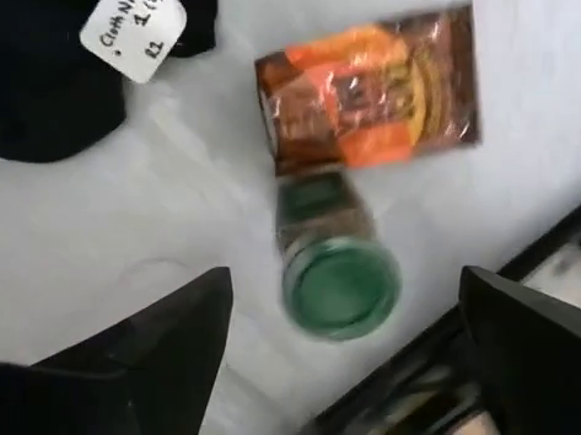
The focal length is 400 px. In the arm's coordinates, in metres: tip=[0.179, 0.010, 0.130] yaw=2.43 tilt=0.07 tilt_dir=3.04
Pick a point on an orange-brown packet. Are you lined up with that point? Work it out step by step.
Orange-brown packet: at (372, 92)
Going straight down, the gripper lands at: (330, 218)
Gap right in the image ≈ 0.031 m
Gap up in the image ≈ 0.047 m
Image right, in the arm's axes = (cos(yaw), sin(yaw)) = (cos(2.43), sin(2.43)) = (-0.757, 0.653)
Image up, in the arm's axes = (-sin(yaw), cos(yaw)) = (-0.653, -0.757)
Move = gap right × image right + gap up × image up = 0.031 × (-0.757, 0.653) + 0.047 × (-0.653, -0.757) = (-0.054, -0.015) m
New position = tip + move = (0.179, 0.010) + (-0.054, -0.015) = (0.125, -0.005) m
Length of the move = √((-0.054)² + (-0.015)²) = 0.056 m
Lined up (within 0.02 m)? 0.056 ≥ 0.02, so no
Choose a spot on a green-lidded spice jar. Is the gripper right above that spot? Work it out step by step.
Green-lidded spice jar: at (339, 282)
Going straight down, the gripper lands at: (330, 218)
Gap right in the image ≈ 0.002 m
Gap up in the image ≈ -0.019 m
Image right, in the arm's axes = (cos(yaw), sin(yaw)) = (cos(2.43), sin(2.43)) = (-0.757, 0.653)
Image up, in the arm's axes = (-sin(yaw), cos(yaw)) = (-0.653, -0.757)
Move = gap right × image right + gap up × image up = 0.002 × (-0.757, 0.653) + (-0.019) × (-0.653, -0.757) = (0.011, 0.016) m
New position = tip + move = (0.179, 0.010) + (0.011, 0.016) = (0.190, 0.026) m
Length of the move = √(0.011² + 0.016²) = 0.019 m
Lined up (within 0.02 m)? 0.019 < 0.02, so yes
